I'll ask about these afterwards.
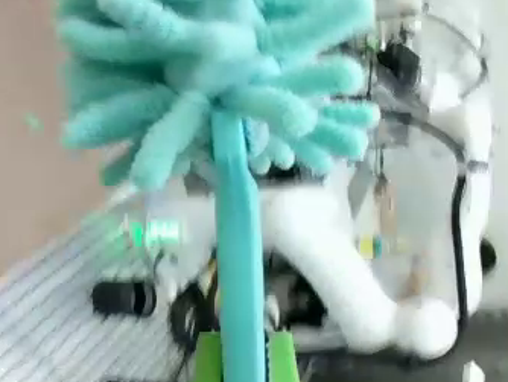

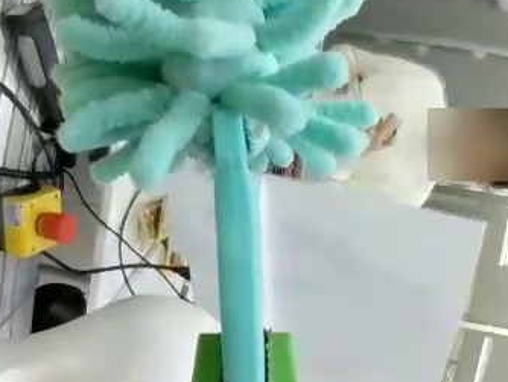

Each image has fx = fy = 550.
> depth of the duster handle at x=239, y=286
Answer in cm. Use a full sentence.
From the viewpoint of this photo, the duster handle at x=239, y=286 is 11.9 centimetres away.
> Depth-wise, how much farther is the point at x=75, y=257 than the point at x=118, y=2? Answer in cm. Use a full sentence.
In this image, the point at x=75, y=257 is behind the point at x=118, y=2 by roughly 50.3 centimetres.
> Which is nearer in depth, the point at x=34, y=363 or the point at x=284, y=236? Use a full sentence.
Of the point at x=34, y=363 and the point at x=284, y=236, the one in front from the camera's view is the point at x=34, y=363.
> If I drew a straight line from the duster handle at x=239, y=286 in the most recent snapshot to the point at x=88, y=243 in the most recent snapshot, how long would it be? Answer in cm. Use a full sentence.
The real-world distance between the duster handle at x=239, y=286 in the most recent snapshot and the point at x=88, y=243 in the most recent snapshot is approximately 55.1 centimetres.
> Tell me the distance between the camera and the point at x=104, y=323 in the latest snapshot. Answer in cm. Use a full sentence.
Along the camera's viewing axis, the point at x=104, y=323 in the latest snapshot is 29.2 centimetres out.
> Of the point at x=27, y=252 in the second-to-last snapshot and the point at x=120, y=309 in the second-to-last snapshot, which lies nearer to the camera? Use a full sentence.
Between the point at x=27, y=252 in the second-to-last snapshot and the point at x=120, y=309 in the second-to-last snapshot, the one more in the foreground is the point at x=27, y=252 in the second-to-last snapshot.
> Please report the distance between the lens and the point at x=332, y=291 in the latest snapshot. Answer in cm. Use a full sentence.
From where the picture was taken, the point at x=332, y=291 in the latest snapshot is about 54.2 centimetres away.
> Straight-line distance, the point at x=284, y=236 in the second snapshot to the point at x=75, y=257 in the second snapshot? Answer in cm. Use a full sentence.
The segment joining the point at x=284, y=236 in the second snapshot and the point at x=75, y=257 in the second snapshot has a length of 25.2 centimetres.
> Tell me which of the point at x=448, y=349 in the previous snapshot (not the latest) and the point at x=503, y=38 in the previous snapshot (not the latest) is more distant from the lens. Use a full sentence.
Of the point at x=448, y=349 in the previous snapshot (not the latest) and the point at x=503, y=38 in the previous snapshot (not the latest), the one with the larger depth is the point at x=503, y=38 in the previous snapshot (not the latest).
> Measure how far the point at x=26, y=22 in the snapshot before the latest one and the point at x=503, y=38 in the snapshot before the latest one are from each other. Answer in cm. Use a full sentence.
Measured in 3D, the distance from the point at x=26, y=22 in the snapshot before the latest one to the point at x=503, y=38 in the snapshot before the latest one is 390.1 centimetres.
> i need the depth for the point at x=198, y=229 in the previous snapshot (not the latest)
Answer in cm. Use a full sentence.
The point at x=198, y=229 in the previous snapshot (not the latest) lies at roughly 118.9 centimetres from the camera.
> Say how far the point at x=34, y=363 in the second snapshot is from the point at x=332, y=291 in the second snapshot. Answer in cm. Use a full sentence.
The distance of the point at x=34, y=363 in the second snapshot from the point at x=332, y=291 in the second snapshot is about 33.6 centimetres.
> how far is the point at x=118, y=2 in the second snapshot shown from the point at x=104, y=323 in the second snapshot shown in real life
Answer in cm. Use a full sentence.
The estimated distance from the point at x=118, y=2 in the second snapshot shown to the point at x=104, y=323 in the second snapshot shown is 21.9 centimetres.
